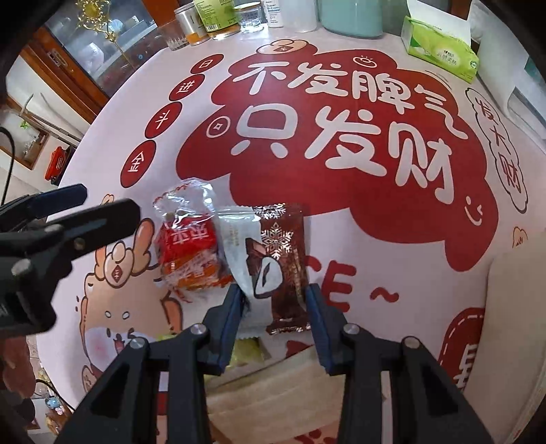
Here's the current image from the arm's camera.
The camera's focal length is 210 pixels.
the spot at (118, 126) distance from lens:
23.6 cm.
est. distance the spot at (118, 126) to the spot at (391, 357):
41.6 cm.
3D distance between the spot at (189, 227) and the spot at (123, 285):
10.6 cm.
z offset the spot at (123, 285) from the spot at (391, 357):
9.1 cm.
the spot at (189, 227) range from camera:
12.5 cm.
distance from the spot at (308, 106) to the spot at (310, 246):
13.4 cm.
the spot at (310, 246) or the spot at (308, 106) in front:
The spot at (310, 246).
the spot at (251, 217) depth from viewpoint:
12.1 cm.
